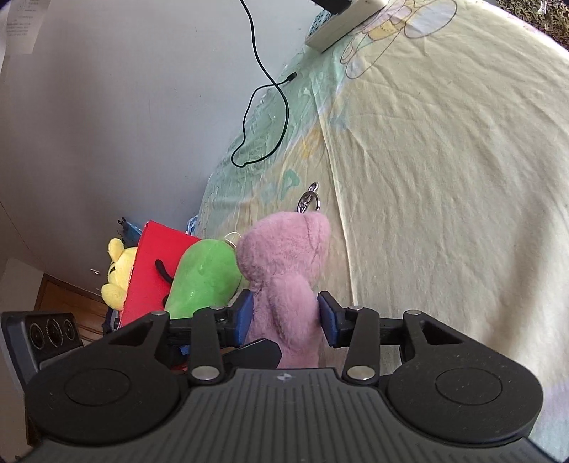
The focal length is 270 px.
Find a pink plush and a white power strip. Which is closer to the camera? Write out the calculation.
Pink plush: at (281, 256), depth ~ 13.8 cm
White power strip: at (329, 27), depth ~ 28.8 cm
Depths: 13.8 < 28.8
Closer to the camera: pink plush
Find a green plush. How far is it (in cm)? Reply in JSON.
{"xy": [208, 277], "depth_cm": 26.8}
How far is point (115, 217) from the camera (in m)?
1.014
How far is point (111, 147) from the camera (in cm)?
68.7
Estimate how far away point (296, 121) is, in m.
0.332
